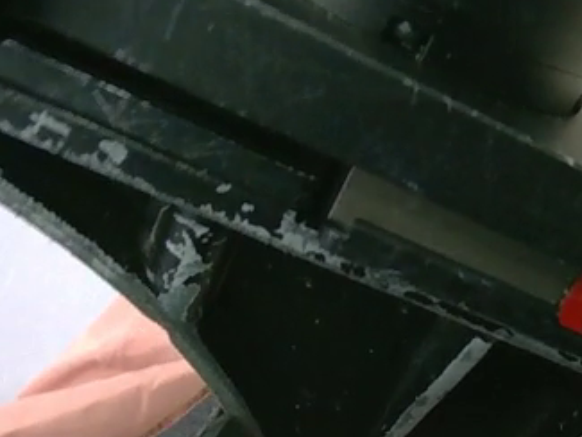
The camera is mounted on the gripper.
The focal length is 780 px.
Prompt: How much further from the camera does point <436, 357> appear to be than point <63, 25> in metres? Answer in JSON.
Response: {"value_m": 0.028}

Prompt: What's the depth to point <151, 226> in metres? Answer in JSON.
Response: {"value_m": 0.102}

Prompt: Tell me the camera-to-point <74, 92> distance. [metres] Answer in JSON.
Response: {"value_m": 0.085}

